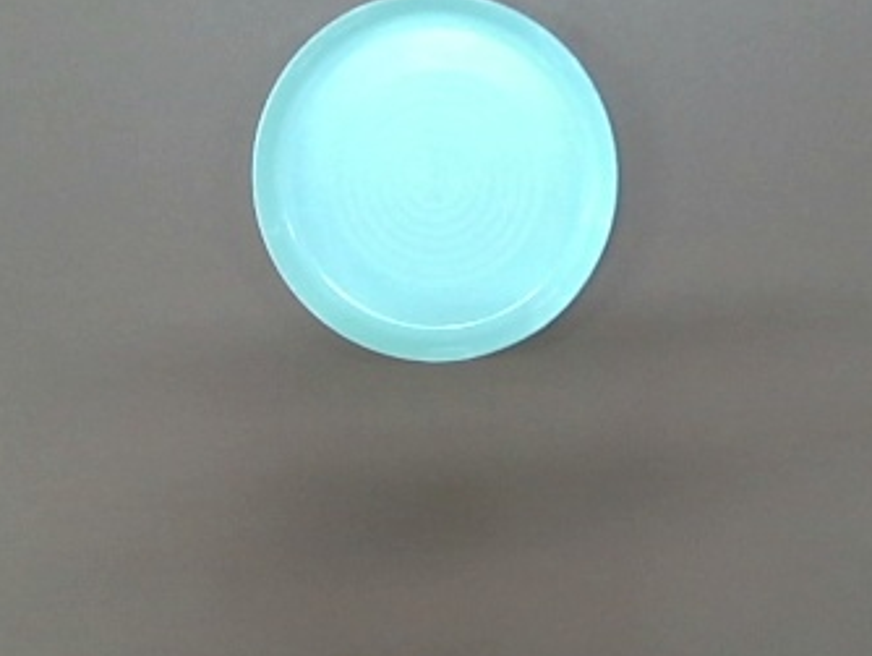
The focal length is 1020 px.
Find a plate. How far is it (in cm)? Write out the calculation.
Location: (437, 165)
Edge pixels: (254, 176), (617, 176)
Span in pixels = 617 - 254 = 363 px
Real span ≈ 18.5 cm
Depth = focal length × real span / span in pixels = 1020 × 18.5 / 363 = 52.0 cm
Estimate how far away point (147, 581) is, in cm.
58.7
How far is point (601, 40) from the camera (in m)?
0.50
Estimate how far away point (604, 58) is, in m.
0.50
